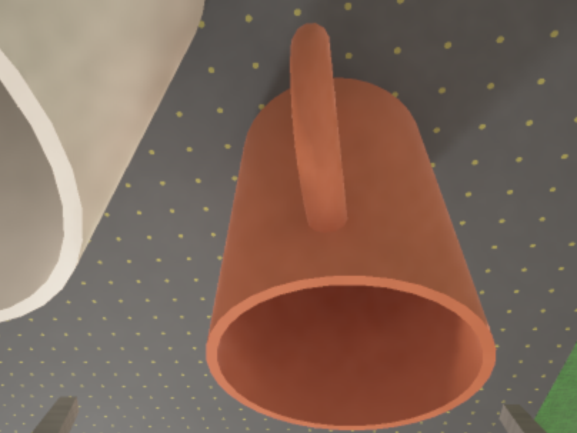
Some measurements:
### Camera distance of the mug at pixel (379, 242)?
Roughly 0.108 metres from the viewpoint.

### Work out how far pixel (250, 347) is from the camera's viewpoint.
0.151 metres, roughly.

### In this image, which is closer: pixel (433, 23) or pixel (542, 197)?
Pixel (433, 23) is nearer.

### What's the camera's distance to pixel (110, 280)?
The camera is 0.258 metres from pixel (110, 280).

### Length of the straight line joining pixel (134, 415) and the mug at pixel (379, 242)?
Close to 0.346 metres.

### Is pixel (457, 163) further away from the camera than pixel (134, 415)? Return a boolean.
false

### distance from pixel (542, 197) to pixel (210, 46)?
Best guess: 0.157 metres.

